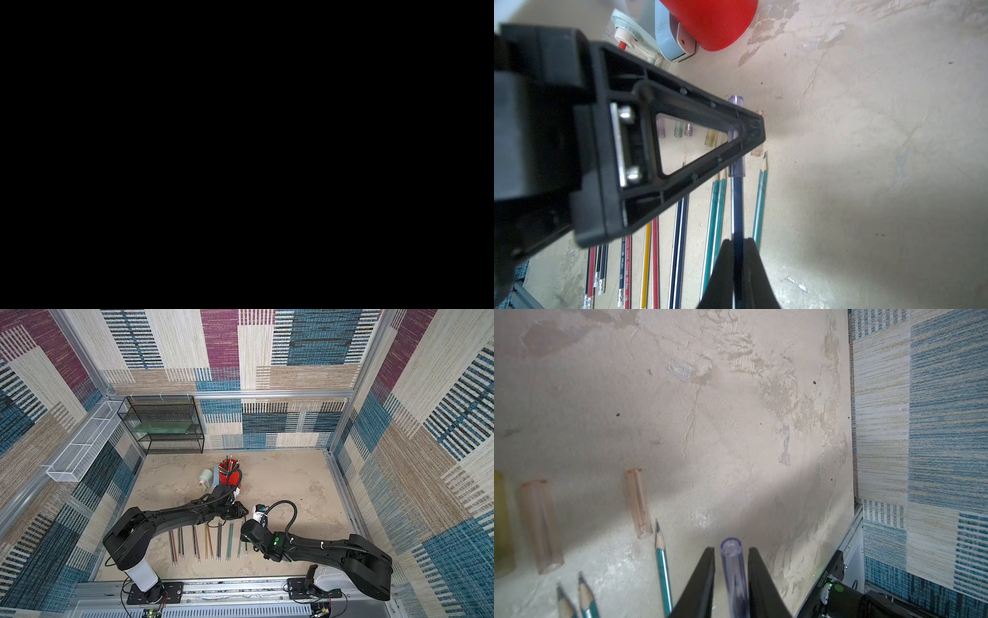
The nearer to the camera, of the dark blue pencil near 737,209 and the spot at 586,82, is the spot at 586,82.
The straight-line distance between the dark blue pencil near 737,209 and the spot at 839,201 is 0.092 m.
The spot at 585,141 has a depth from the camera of 0.067 m.
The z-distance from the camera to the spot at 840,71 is 0.168 m.
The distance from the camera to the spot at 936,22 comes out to 0.141 m.
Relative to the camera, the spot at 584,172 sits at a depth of 0.066 m.
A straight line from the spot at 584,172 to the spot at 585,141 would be 0.011 m long.
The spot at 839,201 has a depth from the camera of 0.144 m.
